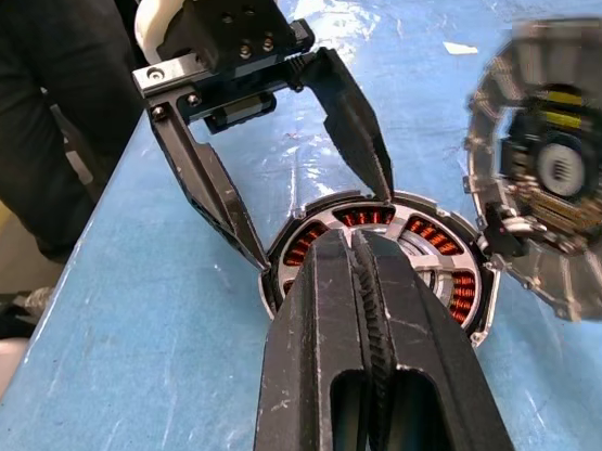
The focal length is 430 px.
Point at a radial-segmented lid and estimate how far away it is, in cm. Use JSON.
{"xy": [554, 164], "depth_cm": 12.6}
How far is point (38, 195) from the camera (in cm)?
88.4
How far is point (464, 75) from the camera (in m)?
0.347
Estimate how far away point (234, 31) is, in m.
0.156
